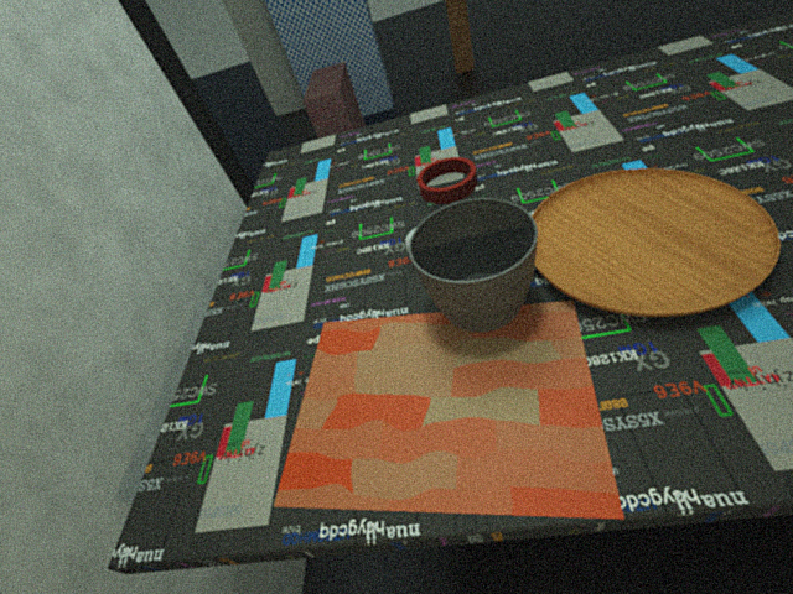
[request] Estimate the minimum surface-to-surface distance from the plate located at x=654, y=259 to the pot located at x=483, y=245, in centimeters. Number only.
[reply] 1.8
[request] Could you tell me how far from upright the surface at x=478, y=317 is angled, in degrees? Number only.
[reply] 13
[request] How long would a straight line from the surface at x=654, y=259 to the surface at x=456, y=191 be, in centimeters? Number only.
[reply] 27.7
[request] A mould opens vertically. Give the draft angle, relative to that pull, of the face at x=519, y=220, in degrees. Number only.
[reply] 4
